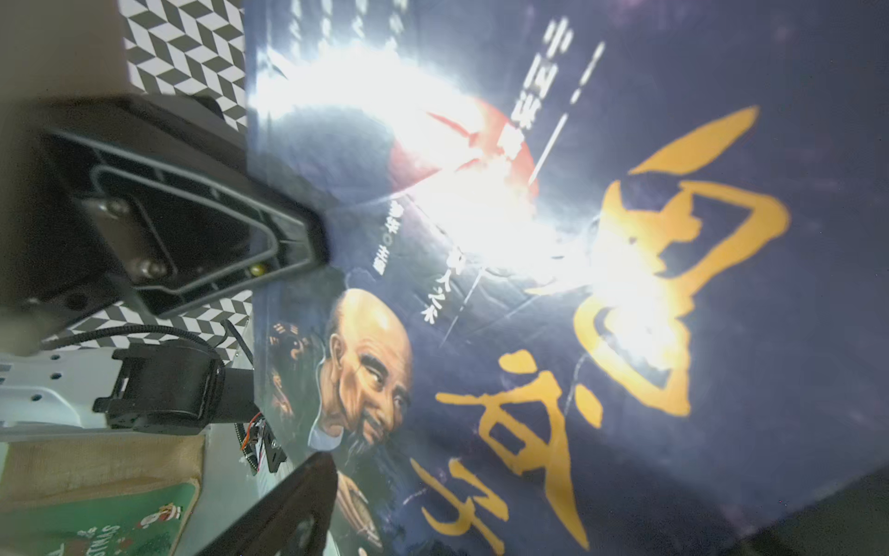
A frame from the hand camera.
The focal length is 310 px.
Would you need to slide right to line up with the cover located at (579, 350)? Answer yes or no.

Yes.

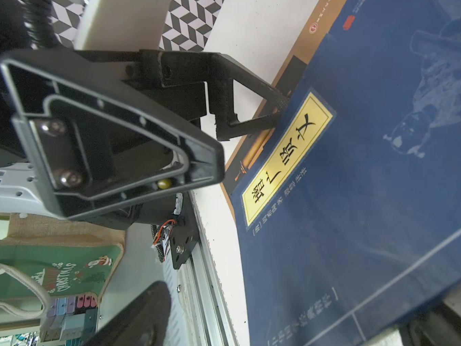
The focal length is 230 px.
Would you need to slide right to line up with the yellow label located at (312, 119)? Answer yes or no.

Yes.

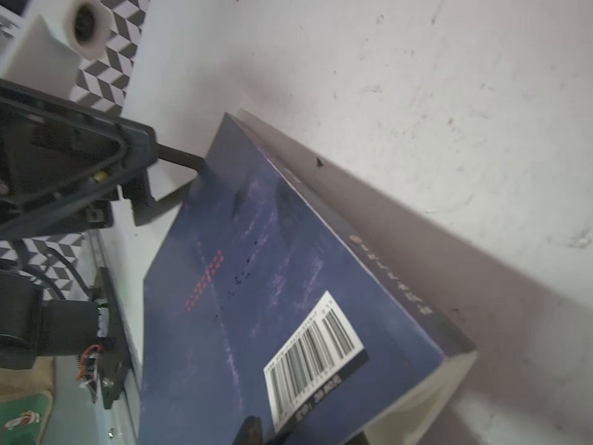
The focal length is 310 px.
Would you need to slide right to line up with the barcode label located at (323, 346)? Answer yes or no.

Yes.

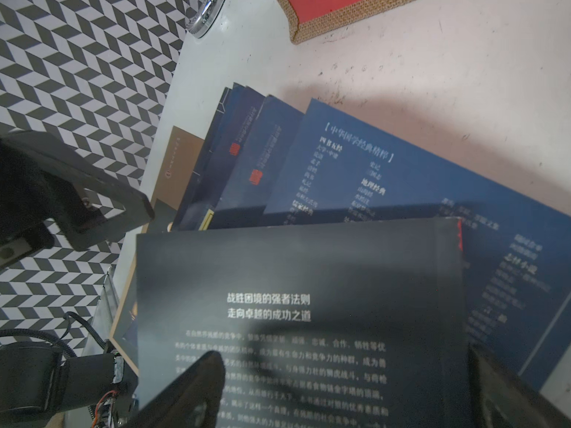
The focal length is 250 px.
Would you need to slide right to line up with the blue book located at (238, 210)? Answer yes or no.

No.

